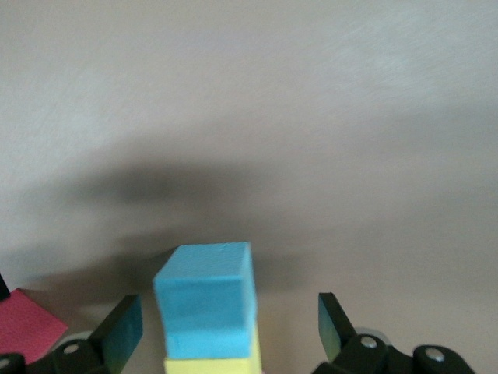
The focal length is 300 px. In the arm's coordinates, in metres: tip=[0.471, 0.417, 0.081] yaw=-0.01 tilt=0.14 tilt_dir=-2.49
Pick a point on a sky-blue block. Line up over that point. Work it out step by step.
Sky-blue block: at (206, 299)
Where the gripper would land: (234, 285)
Offset right in the image ~ -0.017 m
Offset up in the image ~ -0.009 m
Image right, in the arm's axes = (cos(yaw), sin(yaw)) = (cos(-0.01), sin(-0.01)) = (1.000, -0.010)
Image up, in the arm's axes = (-sin(yaw), cos(yaw)) = (0.010, 1.000)
Move = offset right * image right + offset up * image up = -0.017 * (1.000, -0.010) + (-0.009) * (0.010, 1.000) = (-0.017, -0.009) m
Goal = tip + move = (0.471, 0.417) + (-0.017, -0.009) = (0.454, 0.408) m
Length of the move = sqrt((-0.017)**2 + (-0.009)**2) = 0.019 m
Lined up before the move (within 0.02 m)? 0.019 < 0.02, so yes
